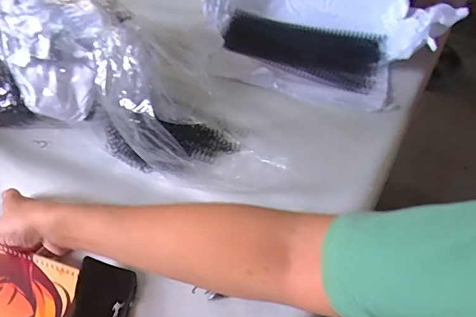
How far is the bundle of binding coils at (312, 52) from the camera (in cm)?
63.3
